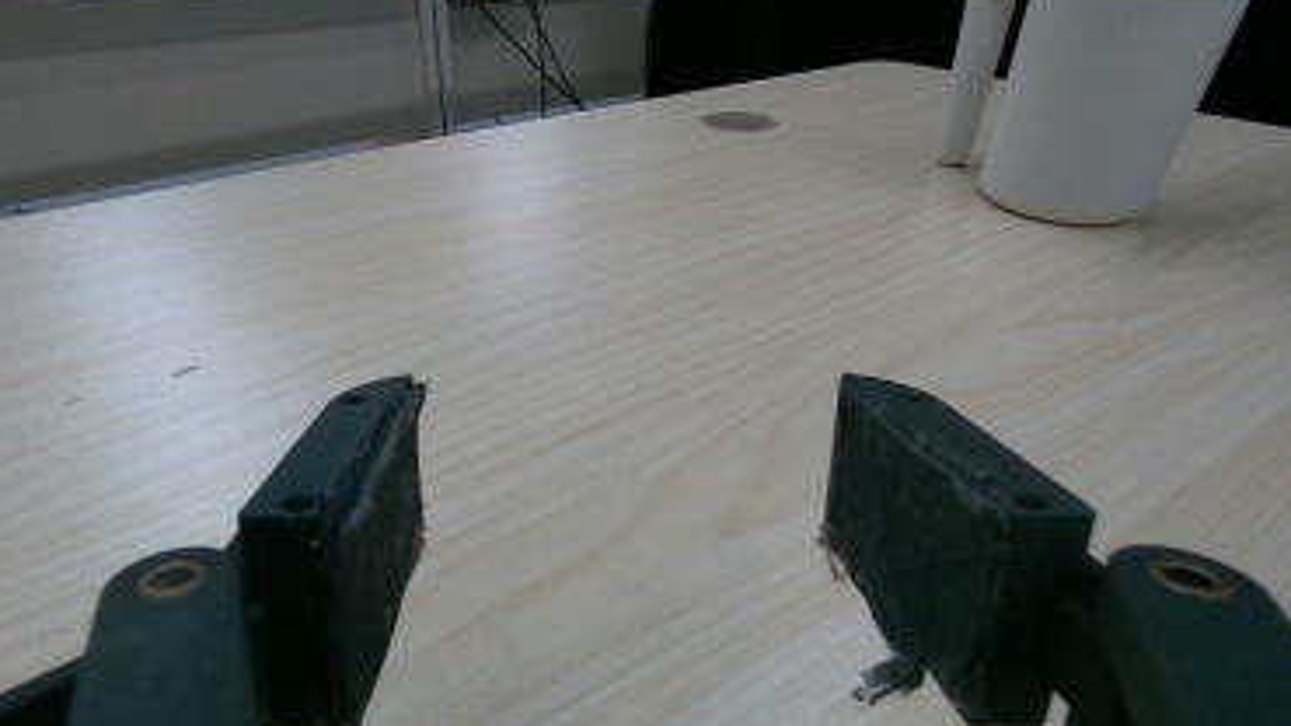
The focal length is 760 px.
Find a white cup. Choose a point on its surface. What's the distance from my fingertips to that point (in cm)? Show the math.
Where the fingertips would meet: at (630, 425), depth ≈ 11.4 cm
White cup: at (1121, 40), depth ≈ 28.9 cm
Ahead = object depth − fingertip depth = 28.9 − 11.4 = 17.5 cm
Right of the fingertips ≈ 20.4 cm
Down from the fingertips ≈ -13.6 cm
Straight-line distance = √(ahead² + right² + down²) = √(17.5² + 20.4² + (-13.6)²) = 30.1 cm
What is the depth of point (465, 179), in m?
0.40
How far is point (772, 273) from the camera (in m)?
0.30
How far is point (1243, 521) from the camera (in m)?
0.18
